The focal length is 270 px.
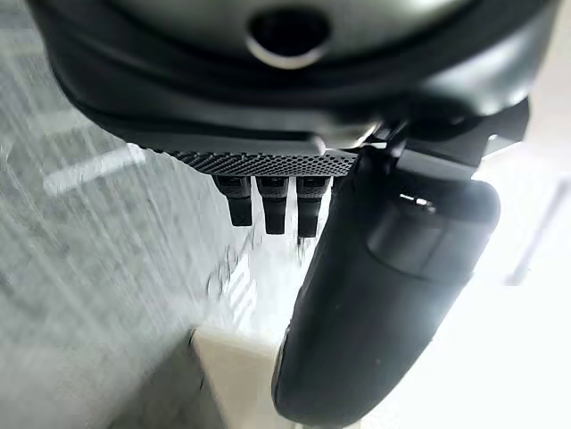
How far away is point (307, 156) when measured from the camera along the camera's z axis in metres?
0.109

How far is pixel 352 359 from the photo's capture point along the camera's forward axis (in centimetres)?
9.2

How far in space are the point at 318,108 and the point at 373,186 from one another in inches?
1.06

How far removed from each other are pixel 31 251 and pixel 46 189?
0.459ft

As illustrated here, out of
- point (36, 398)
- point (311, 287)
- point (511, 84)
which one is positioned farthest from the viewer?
point (36, 398)

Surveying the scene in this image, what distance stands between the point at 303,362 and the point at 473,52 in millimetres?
104

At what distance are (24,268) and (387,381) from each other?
0.797 m

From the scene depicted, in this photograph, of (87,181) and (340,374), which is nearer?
(340,374)

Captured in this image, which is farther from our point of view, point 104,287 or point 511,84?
point 104,287

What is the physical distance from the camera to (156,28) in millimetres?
43

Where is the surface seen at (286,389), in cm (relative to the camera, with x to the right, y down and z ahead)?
(-0.5, 6.9, 11.4)

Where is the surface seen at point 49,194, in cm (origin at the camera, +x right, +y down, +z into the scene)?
(-56.7, -7.0, 61.4)

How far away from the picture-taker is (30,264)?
0.594m

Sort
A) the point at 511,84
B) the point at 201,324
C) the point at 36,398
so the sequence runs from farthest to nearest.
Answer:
the point at 201,324, the point at 36,398, the point at 511,84

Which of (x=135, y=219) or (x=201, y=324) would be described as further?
(x=201, y=324)

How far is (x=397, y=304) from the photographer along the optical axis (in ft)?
0.261

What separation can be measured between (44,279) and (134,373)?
0.475 m

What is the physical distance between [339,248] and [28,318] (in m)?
0.836

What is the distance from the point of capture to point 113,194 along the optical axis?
759mm

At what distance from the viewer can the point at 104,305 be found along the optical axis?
2.551ft

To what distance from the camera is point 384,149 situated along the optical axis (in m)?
0.078

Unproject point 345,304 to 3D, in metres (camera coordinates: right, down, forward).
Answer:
(0.014, 0.024, 0.083)

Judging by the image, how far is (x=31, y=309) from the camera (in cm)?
60.7
